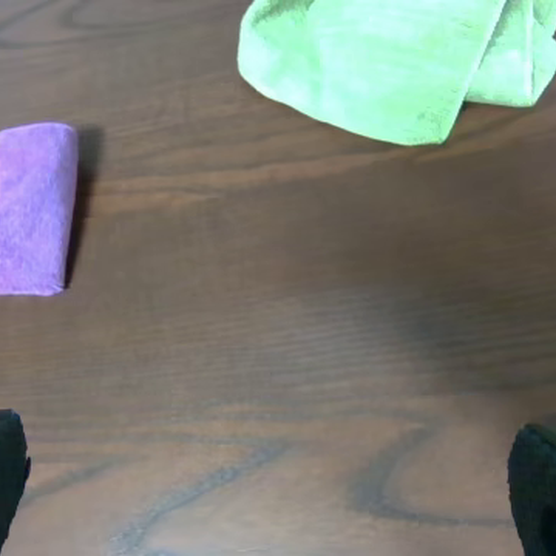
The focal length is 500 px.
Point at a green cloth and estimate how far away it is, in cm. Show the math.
Location: (374, 64)
Edge pixels: (240, 72), (555, 72)
Apparent size = 555 - 240 = 315 px
Physical size ≈ 22.7 cm
Depth = focal length × physical size / apparent size = 500 × 22.7 / 315 = 36.0 cm
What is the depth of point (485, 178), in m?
0.335
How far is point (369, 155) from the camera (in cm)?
36.0
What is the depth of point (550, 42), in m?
0.344
